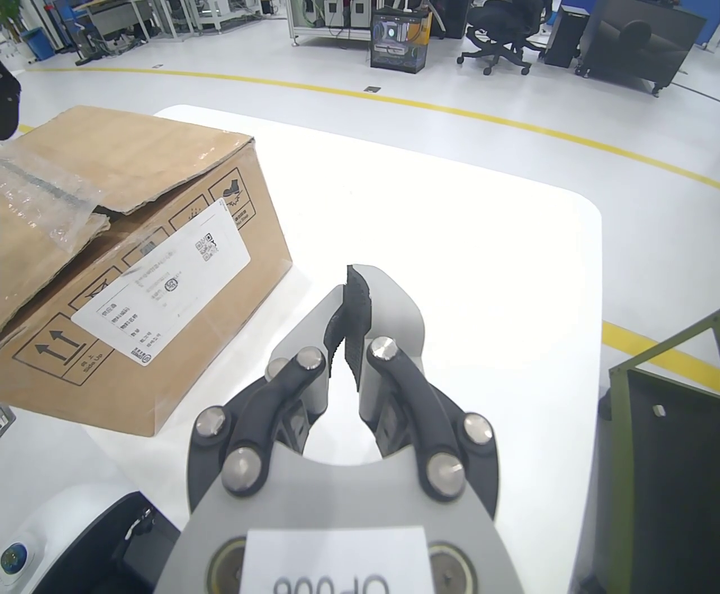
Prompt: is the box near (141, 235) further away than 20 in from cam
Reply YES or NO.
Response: NO.

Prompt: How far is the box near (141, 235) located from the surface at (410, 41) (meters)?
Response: 2.958 m.

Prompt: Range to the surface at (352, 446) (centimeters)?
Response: 23.6 cm.

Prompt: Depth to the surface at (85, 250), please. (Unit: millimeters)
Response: 161 mm.

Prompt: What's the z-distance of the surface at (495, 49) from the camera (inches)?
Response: 88.8 in.

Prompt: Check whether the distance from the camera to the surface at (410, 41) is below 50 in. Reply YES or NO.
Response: NO.

